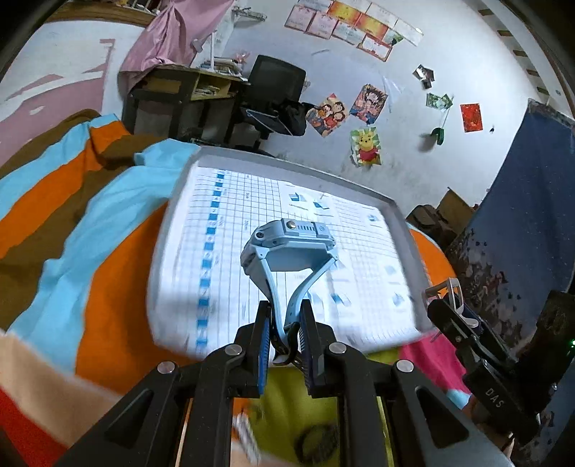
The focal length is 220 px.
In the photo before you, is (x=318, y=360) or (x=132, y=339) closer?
(x=318, y=360)

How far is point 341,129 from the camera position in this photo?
69.31 inches

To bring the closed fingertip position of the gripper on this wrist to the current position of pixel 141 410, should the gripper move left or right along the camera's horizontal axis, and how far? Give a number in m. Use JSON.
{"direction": "left", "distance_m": 0.045}

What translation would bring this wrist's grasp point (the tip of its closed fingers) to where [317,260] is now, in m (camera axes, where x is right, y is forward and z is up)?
(0.021, 0.004, 0.028)

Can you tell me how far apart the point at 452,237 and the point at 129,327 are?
1.52 m

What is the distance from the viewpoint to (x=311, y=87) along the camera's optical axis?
5.030ft

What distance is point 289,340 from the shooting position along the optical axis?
0.344 ft

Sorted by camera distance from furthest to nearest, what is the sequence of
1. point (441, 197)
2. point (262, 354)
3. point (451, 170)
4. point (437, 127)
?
point (441, 197) → point (451, 170) → point (437, 127) → point (262, 354)

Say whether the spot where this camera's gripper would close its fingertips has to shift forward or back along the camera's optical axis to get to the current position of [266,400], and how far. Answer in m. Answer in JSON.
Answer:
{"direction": "forward", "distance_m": 0.050}

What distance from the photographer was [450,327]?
0.13 m

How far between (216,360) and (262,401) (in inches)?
6.05

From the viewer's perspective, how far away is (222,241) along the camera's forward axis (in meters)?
0.23

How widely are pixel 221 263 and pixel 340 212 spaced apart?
7.65 inches

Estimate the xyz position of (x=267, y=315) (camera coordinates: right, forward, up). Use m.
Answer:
(-0.008, 0.106, -0.033)

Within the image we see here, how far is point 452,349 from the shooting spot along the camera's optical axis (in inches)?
11.48

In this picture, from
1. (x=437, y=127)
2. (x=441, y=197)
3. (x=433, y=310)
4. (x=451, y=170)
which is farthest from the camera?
(x=441, y=197)

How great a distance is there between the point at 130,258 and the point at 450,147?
2657 mm

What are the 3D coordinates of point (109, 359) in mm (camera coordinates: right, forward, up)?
(-169, 143, -106)

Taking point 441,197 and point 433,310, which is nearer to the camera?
point 433,310

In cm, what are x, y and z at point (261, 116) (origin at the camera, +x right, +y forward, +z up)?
(-14.8, 126.3, 88.3)

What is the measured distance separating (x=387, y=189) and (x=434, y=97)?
1162mm

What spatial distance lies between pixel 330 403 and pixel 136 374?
205 mm

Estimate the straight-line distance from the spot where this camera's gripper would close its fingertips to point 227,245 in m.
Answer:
0.12

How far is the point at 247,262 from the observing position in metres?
0.12

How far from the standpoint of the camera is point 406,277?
30.7cm

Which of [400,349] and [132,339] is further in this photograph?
[400,349]

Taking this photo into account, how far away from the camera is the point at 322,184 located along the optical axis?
0.32m
